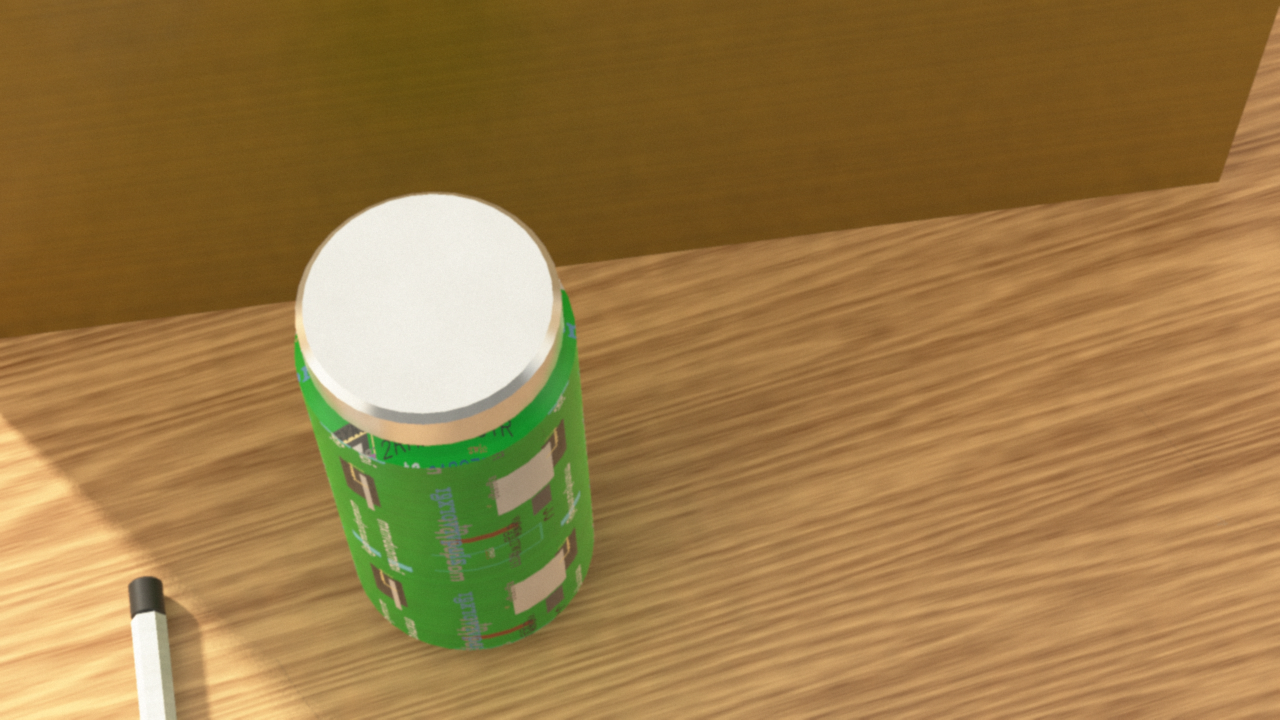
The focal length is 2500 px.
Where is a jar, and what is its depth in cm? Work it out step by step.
Pixel: (449, 416)
Opposite edges: (314, 433), (582, 409)
Apparent size = sqrt((582 - 314)^2 + (433 - 409)^2) = 269 px
Physical size ≈ 6.8 cm
Distance = focal length * physical size / apparent size = 2500 * 6.8 / 269 = 63.2 cm
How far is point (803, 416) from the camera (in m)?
0.744
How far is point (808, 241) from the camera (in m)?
0.772
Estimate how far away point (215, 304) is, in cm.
76.2
